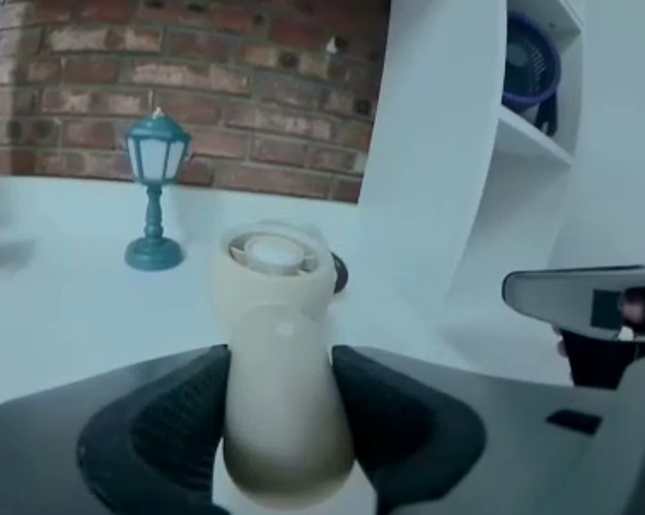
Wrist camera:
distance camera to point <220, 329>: 23.2 centimeters
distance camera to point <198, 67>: 34.6 centimeters
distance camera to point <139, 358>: 17.3 centimeters
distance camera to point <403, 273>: 37.7 centimeters
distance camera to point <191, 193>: 36.9 centimeters
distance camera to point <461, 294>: 40.5 centimeters
